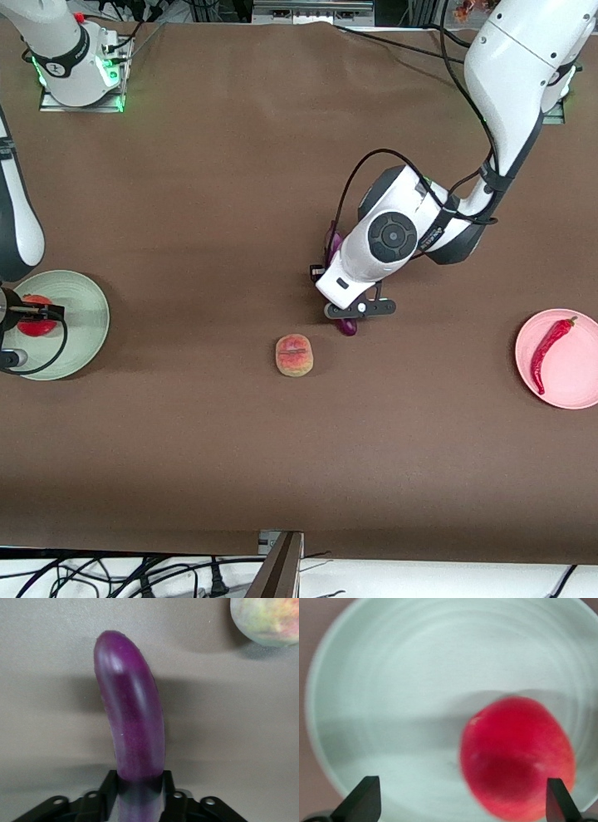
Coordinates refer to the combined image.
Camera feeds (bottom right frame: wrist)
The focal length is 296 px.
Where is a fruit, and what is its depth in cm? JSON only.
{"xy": [518, 757], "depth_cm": 17.2}
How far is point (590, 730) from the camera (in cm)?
22.3
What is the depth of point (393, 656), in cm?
20.8
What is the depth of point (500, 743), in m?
0.18
